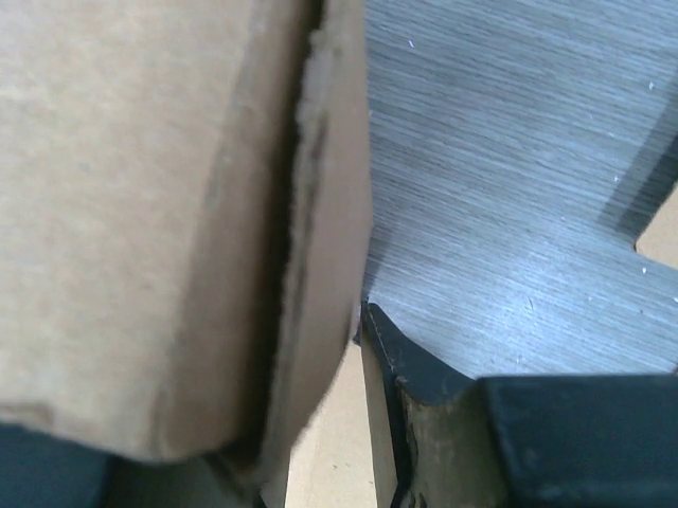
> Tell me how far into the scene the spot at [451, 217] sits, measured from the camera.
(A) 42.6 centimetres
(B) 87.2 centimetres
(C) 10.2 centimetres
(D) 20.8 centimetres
D
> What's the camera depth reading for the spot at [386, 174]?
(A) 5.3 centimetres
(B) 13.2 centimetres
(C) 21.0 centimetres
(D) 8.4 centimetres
C
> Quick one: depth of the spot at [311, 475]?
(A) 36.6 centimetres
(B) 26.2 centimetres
B
